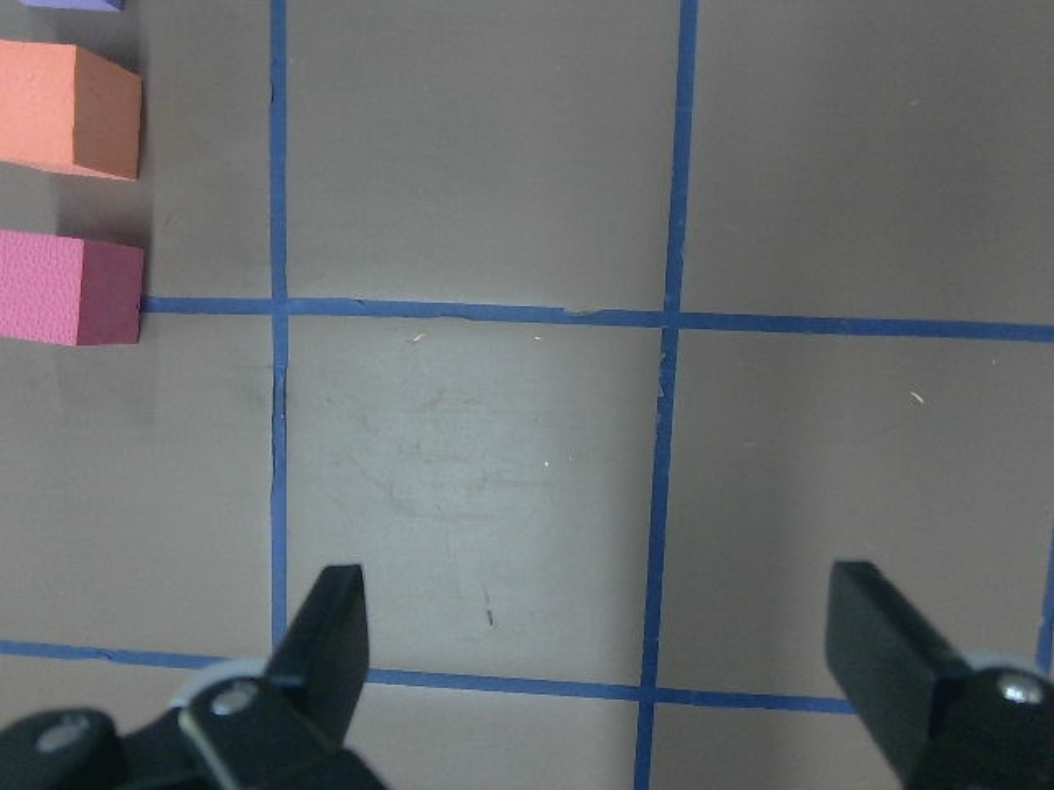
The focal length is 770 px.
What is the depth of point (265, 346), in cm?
47.8
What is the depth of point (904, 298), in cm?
44.9
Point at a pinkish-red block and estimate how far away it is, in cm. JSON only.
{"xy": [69, 288], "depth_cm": 42.1}
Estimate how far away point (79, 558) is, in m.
0.504
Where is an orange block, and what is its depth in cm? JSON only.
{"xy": [66, 111], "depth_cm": 41.0}
